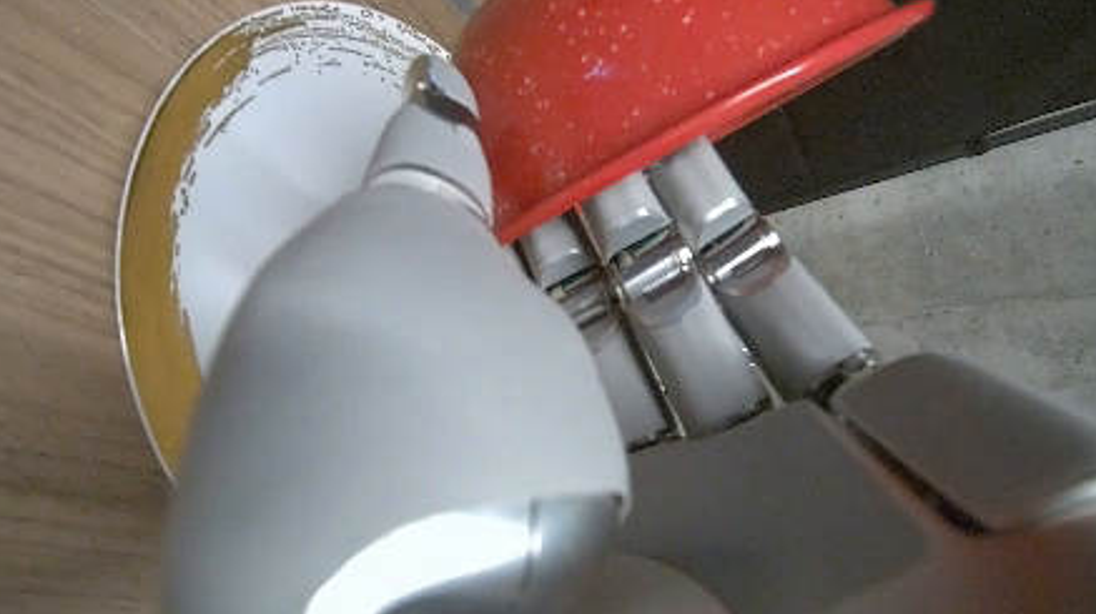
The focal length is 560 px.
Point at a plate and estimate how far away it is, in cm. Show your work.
Pixel: (277, 101)
Edge pixels: (125, 351), (348, 6)
Size in the image = sqrt((348 - 125)^2 + (351 - 6)^2) = 411 px
True size: about 15.9 cm
Distance = focal length * true size / size in the image = 560 * 15.9 / 411 = 21.7 cm
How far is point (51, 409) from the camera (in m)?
0.160
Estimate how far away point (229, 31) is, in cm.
20.2
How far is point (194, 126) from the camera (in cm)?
19.4
